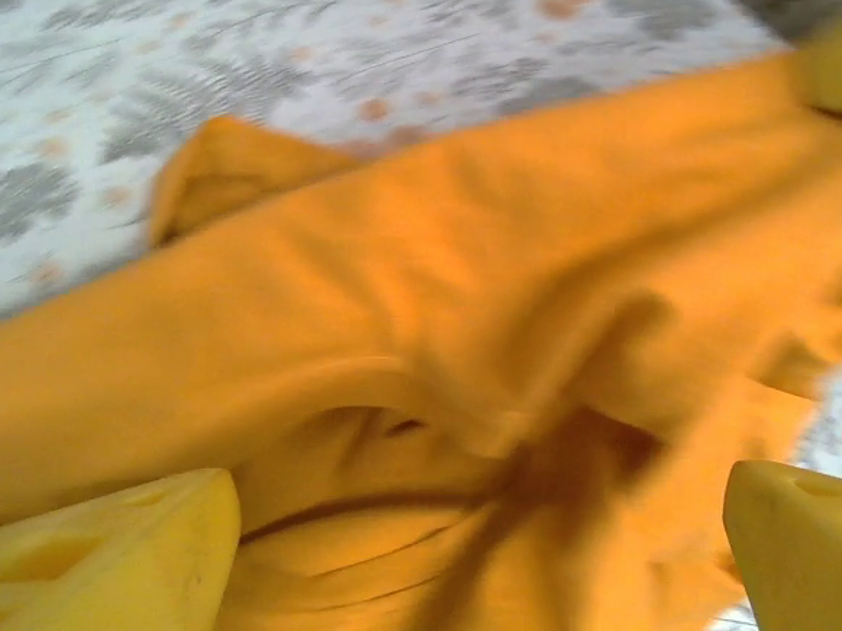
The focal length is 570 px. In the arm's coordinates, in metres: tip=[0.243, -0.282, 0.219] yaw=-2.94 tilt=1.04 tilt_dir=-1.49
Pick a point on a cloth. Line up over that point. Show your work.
Cloth: at (481, 361)
Where the gripper would land: (396, 587)
Offset right in the picture ~ 0.016 m
Offset up in the picture ~ 0.057 m
Picture right, in the arm's axes = (cos(yaw), sin(yaw)) = (cos(-2.94), sin(-2.94)) = (-0.980, -0.200)
Picture up, in the arm's axes = (-sin(yaw), cos(yaw)) = (0.200, -0.980)
Move = offset right * picture right + offset up * picture up = 0.016 * (-0.980, -0.200) + 0.057 * (0.200, -0.980) = (-0.004, -0.059) m
Target = tip + move = (0.243, -0.282) + (-0.004, -0.059) = (0.239, -0.341) m
Distance to move = sqrt((-0.004)**2 + (-0.059)**2) = 0.059 m
Lined up already (within 0.02 m)? 0.059 >= 0.02, so no
